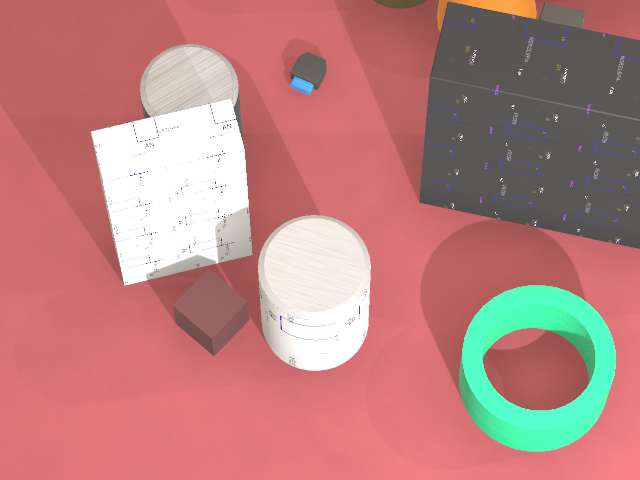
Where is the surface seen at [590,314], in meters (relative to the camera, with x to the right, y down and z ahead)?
(0.183, 0.050, 1.724)

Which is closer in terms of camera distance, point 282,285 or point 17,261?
point 282,285

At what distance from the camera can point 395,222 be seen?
1.802 meters

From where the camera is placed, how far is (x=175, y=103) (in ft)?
5.585

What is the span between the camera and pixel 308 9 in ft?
6.117

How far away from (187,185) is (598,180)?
276 millimetres

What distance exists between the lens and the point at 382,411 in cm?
175.0

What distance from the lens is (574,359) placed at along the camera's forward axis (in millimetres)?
1763

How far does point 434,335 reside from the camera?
1.770 metres

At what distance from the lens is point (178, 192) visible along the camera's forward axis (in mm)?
1659

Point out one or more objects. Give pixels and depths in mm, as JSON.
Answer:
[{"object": "cube", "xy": [211, 312], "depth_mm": 1738}, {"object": "plug", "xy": [308, 73], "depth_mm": 1833}]

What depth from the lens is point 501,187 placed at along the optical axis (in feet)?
5.738

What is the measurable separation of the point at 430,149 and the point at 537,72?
0.127 m

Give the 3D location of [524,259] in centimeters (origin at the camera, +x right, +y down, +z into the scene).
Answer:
(14.3, 1.4, 179.1)

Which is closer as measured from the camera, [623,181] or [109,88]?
[623,181]

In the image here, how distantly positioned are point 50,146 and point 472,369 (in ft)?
1.153

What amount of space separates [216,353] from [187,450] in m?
0.072
